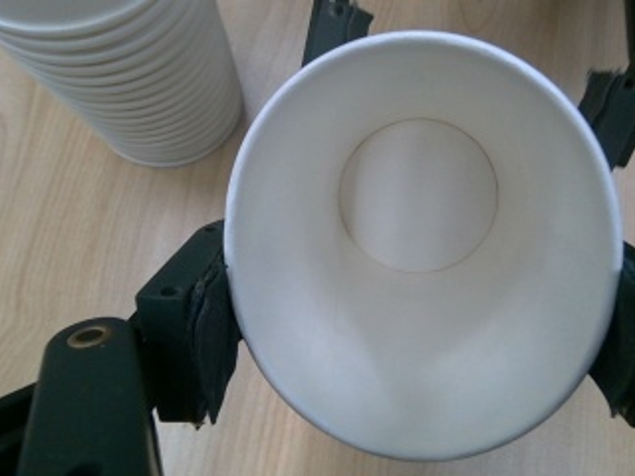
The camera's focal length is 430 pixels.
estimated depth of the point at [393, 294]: 0.122 metres
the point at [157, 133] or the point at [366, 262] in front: The point at [366, 262]
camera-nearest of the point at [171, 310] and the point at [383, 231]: The point at [171, 310]
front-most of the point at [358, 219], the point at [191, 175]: The point at [358, 219]
